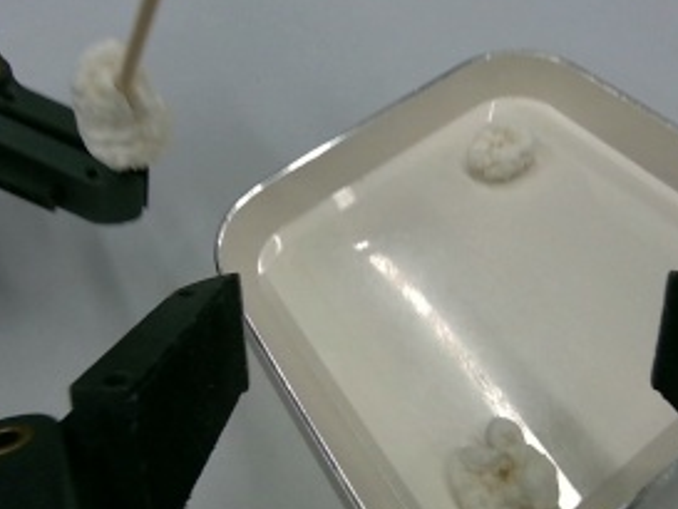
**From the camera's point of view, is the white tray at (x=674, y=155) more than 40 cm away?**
No

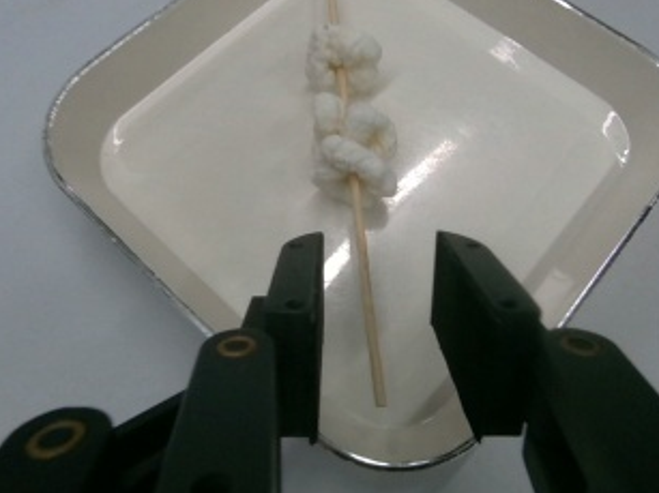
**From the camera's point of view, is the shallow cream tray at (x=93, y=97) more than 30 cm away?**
No

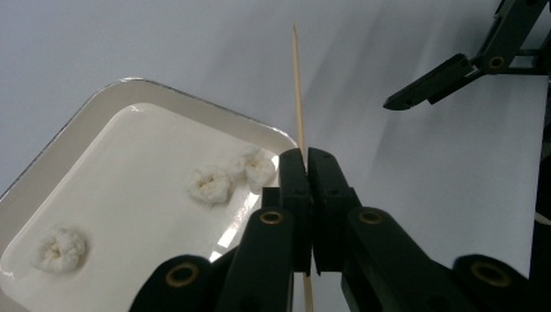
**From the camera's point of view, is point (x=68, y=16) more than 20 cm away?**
Yes

